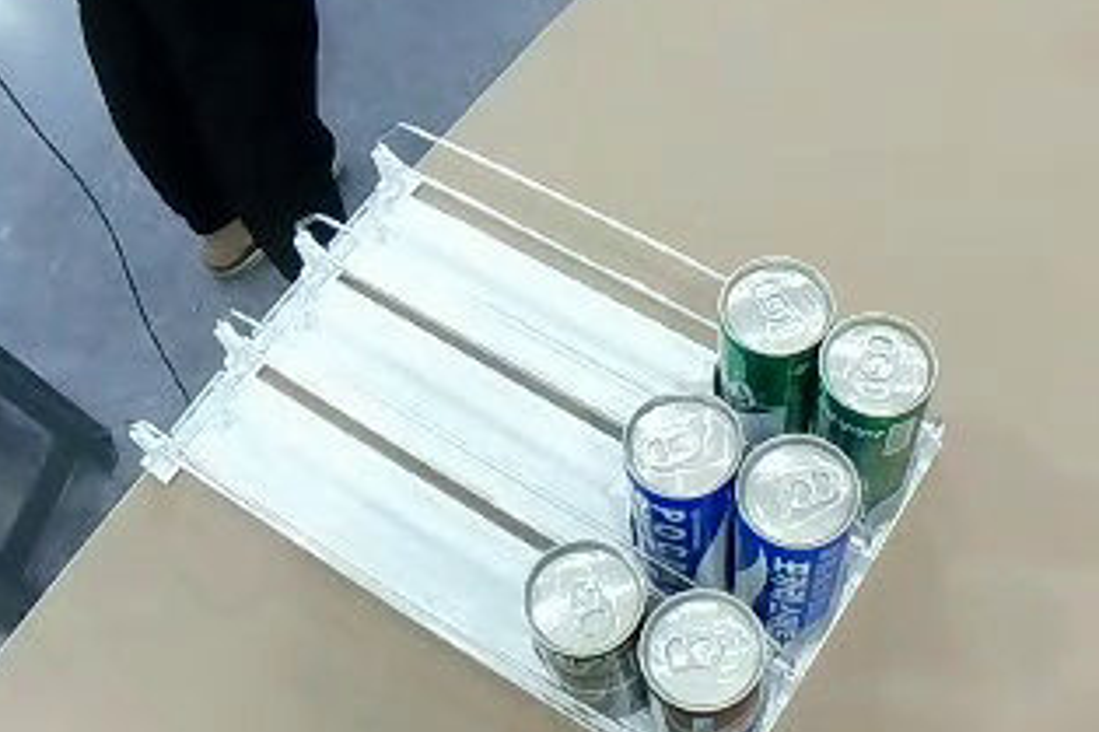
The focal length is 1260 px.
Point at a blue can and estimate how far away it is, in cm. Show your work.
Location: (796, 485)
Endpoints: (740, 539), (848, 539)
Size in pixels = 848 - 740 = 108 px
True size ≈ 4.4 cm
Distance from the camera = focal length × true size / size in pixels = 1260 × 4.4 / 108 = 51.3 cm
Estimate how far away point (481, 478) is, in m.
0.68
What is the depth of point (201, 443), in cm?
70.4
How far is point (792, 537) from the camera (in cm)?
50.5
